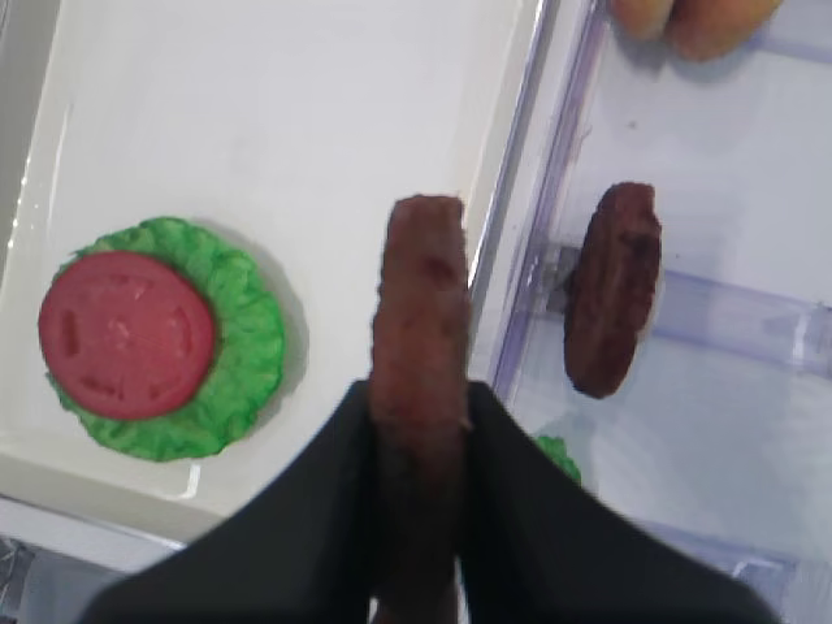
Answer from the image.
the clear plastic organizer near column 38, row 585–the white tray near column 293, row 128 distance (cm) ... 28
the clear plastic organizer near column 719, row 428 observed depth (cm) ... 31
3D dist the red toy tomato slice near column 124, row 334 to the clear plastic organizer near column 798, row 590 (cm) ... 35
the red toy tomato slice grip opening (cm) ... 8
